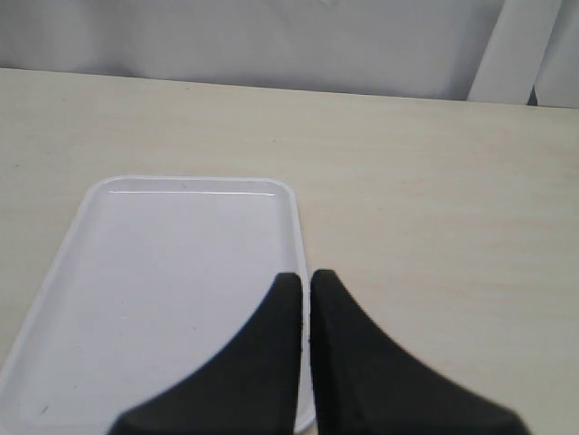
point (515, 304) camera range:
38.4 cm.
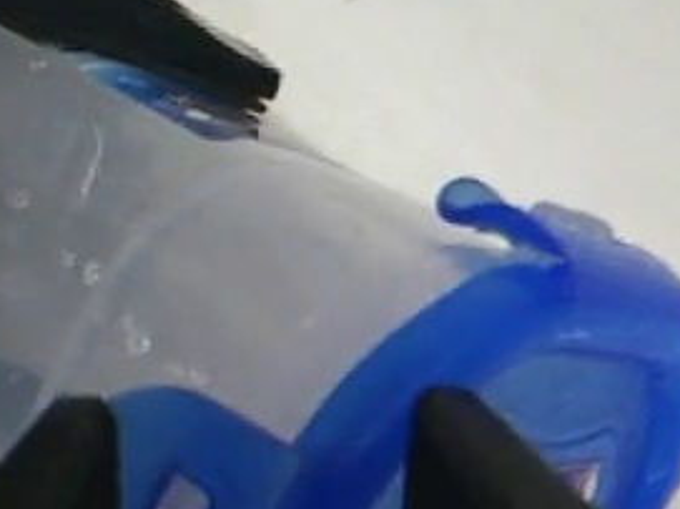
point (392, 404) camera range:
11.8 cm.
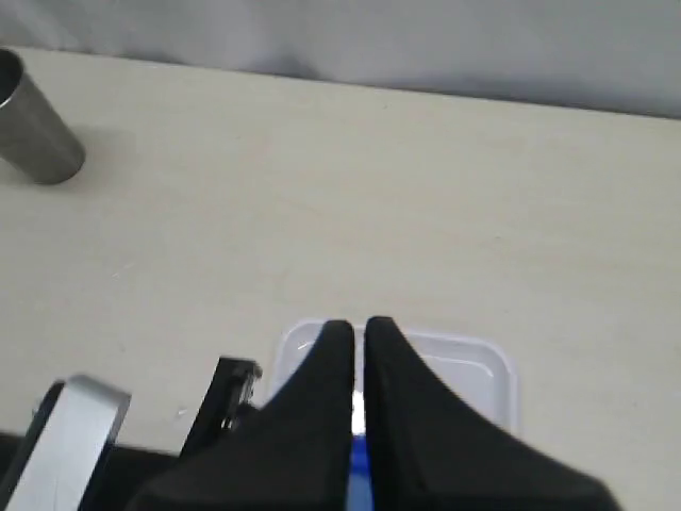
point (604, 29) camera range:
47.5 cm.
